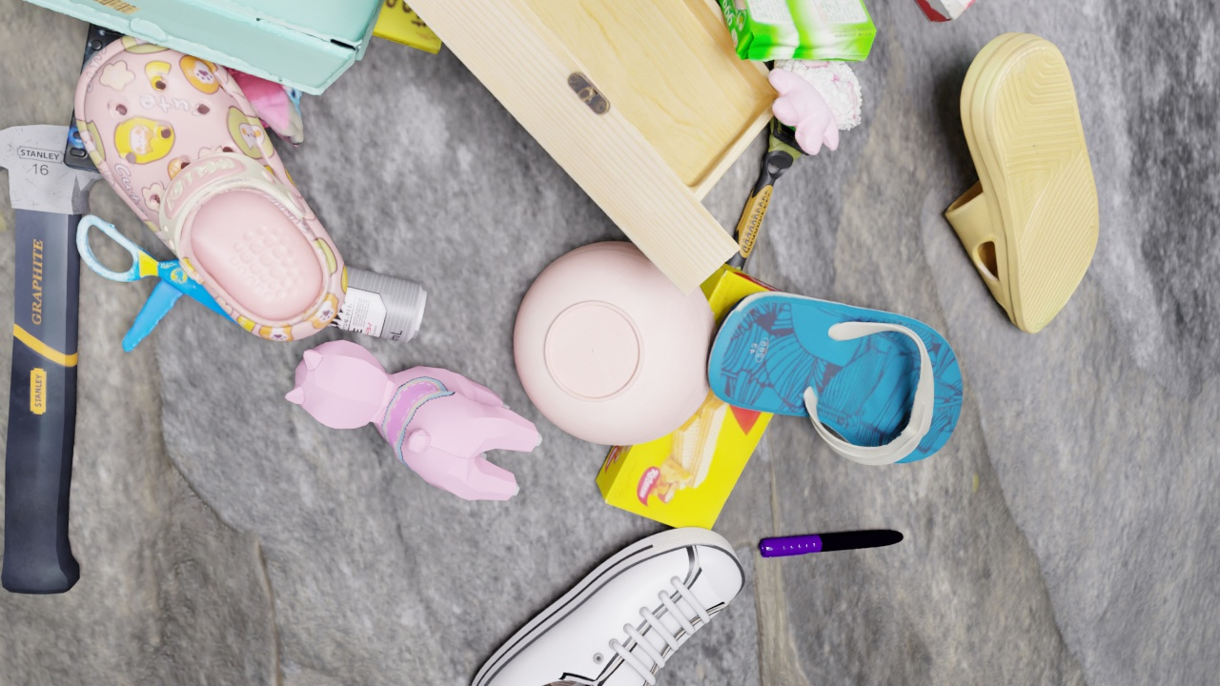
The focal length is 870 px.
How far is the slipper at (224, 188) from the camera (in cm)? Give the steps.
Edges: (108, 44), (322, 329)
Actual size across the view ≈ 20.6 cm
Size in the image = √((322 - 108)² + (329 - 44)²) = 356 px
Depth = focal length × actual size / size in the image = 870 × 20.6 / 356 = 50.3 cm
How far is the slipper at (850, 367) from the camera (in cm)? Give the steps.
Edges: (710, 348), (960, 411)
Actual size across the view ≈ 19.3 cm
Size in the image = √((960 - 710)² + (411 - 348)²) = 258 px
Depth = focal length × actual size / size in the image = 870 × 19.3 / 258 = 65.1 cm
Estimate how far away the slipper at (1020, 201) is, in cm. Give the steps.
Edges: (986, 45), (1047, 324)
Actual size across the view ≈ 22.5 cm
Size in the image = √((1047 - 986)² + (324 - 45)²) = 286 px
Depth = focal length × actual size / size in the image = 870 × 22.5 / 286 = 68.4 cm
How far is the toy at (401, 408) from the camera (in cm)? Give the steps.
Edges: (295, 374), (518, 486)
Actual size across the view ≈ 17.0 cm
Size in the image = √((518 - 295)² + (486 - 374)²) = 250 px
Depth = focal length × actual size / size in the image = 870 × 17.0 / 250 = 59.2 cm
